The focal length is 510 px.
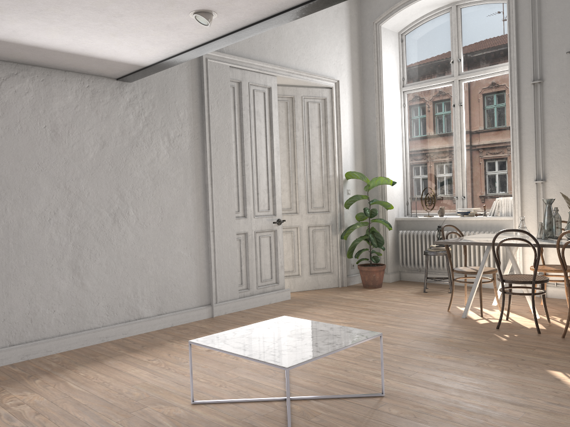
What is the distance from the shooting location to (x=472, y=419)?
2810mm

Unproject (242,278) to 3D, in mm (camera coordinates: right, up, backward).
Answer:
(-503, -761, -6021)

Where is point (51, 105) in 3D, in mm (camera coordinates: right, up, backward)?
(-2022, 935, -4454)

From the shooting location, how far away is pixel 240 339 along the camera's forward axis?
3.16 meters

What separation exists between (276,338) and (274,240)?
3292mm

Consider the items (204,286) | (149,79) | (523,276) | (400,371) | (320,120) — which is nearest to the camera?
(400,371)

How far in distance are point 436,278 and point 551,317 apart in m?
1.95

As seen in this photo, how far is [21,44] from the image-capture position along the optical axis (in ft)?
12.4

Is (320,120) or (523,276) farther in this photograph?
(320,120)

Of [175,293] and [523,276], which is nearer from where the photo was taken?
[523,276]

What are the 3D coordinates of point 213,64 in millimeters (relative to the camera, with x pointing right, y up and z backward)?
(-794, 1664, -5722)

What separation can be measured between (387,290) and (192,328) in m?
2.88

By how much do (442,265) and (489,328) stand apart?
7.87 feet

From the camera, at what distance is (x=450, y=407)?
298 centimetres

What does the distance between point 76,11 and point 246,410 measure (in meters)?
2.66

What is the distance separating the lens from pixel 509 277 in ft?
15.9

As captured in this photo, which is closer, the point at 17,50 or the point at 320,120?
the point at 17,50

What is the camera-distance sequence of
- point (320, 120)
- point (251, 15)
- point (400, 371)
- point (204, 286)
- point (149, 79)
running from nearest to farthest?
point (251, 15) → point (400, 371) → point (149, 79) → point (204, 286) → point (320, 120)

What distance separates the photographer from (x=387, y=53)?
757 cm

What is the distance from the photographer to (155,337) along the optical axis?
4845mm

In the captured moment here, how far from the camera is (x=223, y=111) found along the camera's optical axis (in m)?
5.81

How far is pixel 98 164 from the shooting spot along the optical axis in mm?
4751

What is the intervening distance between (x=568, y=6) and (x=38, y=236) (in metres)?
5.99
